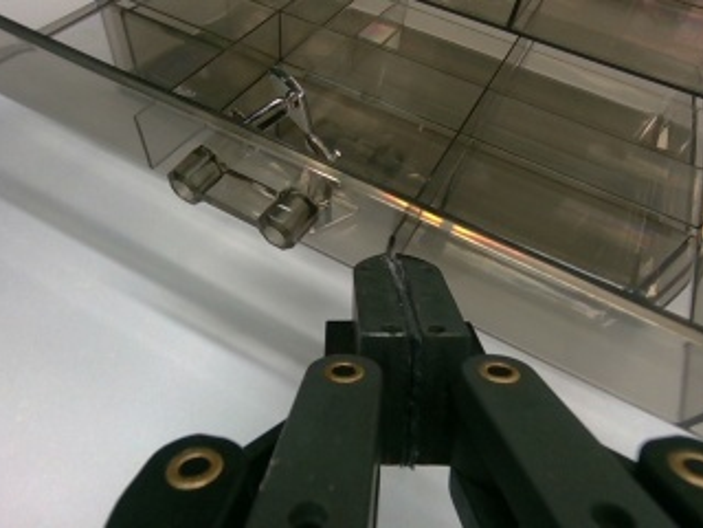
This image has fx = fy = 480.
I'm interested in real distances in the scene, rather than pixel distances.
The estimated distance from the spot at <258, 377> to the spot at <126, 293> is 50 millimeters.
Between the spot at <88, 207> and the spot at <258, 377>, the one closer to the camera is the spot at <258, 377>.
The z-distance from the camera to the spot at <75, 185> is 171 millimeters.
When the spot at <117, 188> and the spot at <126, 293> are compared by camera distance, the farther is the spot at <117, 188>.
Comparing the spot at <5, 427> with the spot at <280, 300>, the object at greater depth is the spot at <280, 300>.
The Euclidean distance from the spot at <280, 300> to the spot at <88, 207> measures 77 millimeters.
